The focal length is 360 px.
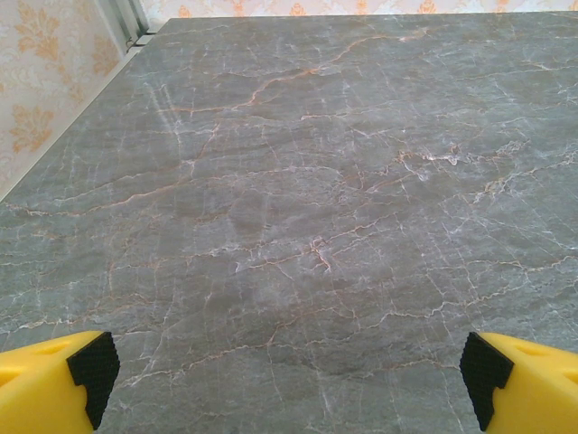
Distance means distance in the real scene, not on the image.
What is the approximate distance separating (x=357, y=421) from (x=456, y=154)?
17.2 centimetres

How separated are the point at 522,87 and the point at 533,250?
0.153 meters

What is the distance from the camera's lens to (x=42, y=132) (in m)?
0.364

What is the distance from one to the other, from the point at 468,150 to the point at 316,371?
171 millimetres

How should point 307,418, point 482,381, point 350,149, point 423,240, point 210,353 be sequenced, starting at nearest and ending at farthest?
point 482,381 → point 307,418 → point 210,353 → point 423,240 → point 350,149

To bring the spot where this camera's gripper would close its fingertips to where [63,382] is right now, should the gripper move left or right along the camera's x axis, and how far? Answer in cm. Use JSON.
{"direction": "left", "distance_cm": 4.7}

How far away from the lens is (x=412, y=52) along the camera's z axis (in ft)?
1.031

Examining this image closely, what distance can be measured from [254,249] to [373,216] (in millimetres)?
71

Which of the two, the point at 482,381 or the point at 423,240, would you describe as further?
the point at 423,240

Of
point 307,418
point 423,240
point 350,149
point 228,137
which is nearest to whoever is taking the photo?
point 307,418

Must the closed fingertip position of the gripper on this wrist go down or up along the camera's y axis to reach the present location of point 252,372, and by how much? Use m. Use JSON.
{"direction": "down", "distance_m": 0.034}

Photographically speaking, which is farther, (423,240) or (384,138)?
(384,138)

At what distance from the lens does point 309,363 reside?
0.518 feet

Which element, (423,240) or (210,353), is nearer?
(210,353)

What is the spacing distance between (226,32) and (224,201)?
0.809ft

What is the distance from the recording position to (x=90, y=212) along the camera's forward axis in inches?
9.14

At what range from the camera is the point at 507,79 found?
275 millimetres

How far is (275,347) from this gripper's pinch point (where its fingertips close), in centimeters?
7.5

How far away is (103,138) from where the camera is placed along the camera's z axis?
0.282 meters

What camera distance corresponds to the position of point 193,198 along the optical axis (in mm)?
230

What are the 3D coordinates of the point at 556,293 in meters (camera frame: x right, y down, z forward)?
(0.128, 0.035, 0.165)

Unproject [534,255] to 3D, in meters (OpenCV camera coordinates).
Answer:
(0.127, 0.019, 0.179)

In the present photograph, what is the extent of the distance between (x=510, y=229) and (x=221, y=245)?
15.9 cm

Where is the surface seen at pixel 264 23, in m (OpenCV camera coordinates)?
(-0.022, -0.213, 0.386)

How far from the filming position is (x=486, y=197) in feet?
0.673

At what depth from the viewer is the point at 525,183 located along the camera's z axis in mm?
208

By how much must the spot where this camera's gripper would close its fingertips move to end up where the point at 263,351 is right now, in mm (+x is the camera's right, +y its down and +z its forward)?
(-11, 27, 70)
